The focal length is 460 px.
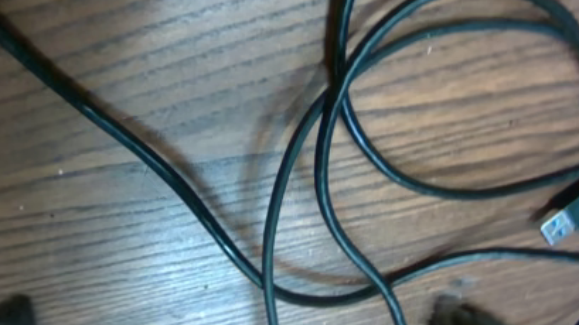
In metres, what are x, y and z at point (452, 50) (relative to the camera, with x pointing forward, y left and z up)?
(0.173, -0.058, 0.041)

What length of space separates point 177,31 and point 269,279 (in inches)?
4.02

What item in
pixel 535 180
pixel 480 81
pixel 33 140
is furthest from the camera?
pixel 535 180

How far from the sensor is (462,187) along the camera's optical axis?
206mm

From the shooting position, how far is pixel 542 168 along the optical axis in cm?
21.5

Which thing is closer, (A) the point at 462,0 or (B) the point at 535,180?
(A) the point at 462,0

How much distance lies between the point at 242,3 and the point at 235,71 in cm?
2.2

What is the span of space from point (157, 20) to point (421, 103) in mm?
101

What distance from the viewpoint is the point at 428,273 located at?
0.224 m

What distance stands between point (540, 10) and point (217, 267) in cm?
15.5

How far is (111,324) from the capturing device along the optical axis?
0.183m

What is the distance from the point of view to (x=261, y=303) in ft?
0.662

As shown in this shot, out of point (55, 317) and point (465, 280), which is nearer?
point (55, 317)

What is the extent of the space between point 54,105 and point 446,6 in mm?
135

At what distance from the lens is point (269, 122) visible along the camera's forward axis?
164mm

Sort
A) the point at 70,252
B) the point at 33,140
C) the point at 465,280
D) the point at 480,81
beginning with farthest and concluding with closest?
the point at 465,280
the point at 480,81
the point at 70,252
the point at 33,140

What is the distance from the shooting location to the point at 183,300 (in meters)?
0.189

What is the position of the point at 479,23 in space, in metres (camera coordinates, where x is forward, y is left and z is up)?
(0.169, -0.066, 0.049)

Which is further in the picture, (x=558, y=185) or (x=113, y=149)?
(x=558, y=185)

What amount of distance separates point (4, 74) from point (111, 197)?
0.175ft

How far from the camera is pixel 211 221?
0.169 m

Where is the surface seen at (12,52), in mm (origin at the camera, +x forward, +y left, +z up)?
(126, 81, 32)

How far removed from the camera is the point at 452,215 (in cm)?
21.2
